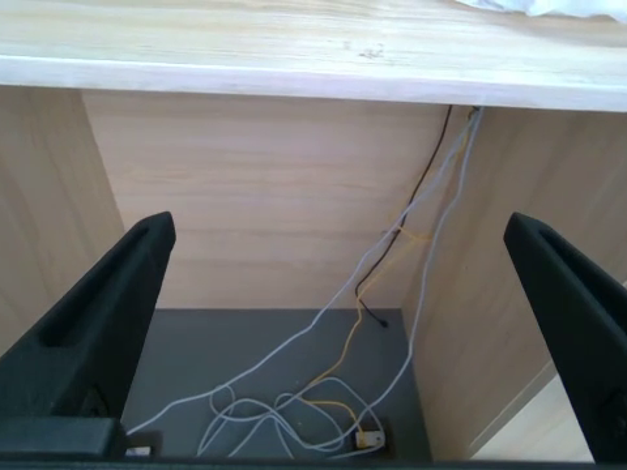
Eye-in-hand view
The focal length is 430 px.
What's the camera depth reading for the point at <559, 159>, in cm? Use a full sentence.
In camera coordinates, the point at <559, 159> has a depth of 63.8 centimetres.
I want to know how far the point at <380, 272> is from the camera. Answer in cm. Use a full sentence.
The distance between the camera and the point at <380, 272> comes out to 120.8 centimetres.
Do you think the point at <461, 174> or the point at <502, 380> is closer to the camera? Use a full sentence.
Between the point at <461, 174> and the point at <502, 380>, the one more in the foreground is the point at <502, 380>.
